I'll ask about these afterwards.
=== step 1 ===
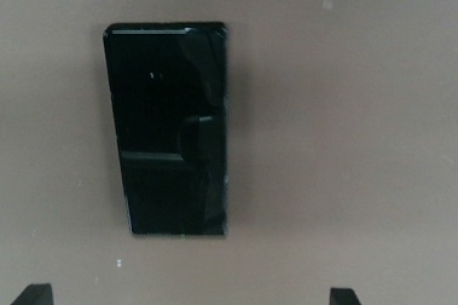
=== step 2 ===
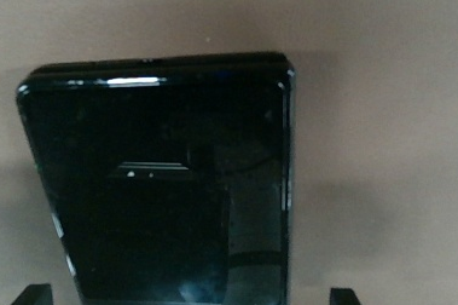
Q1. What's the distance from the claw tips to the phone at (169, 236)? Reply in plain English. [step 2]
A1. Distance from the claw tips to the phone at (169, 236) is estimated at 3.6 cm.

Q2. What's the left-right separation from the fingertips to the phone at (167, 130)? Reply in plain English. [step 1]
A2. Seen from the wrist camera, the phone at (167, 130) is offset from the fingertips by 2.6 cm to the left.

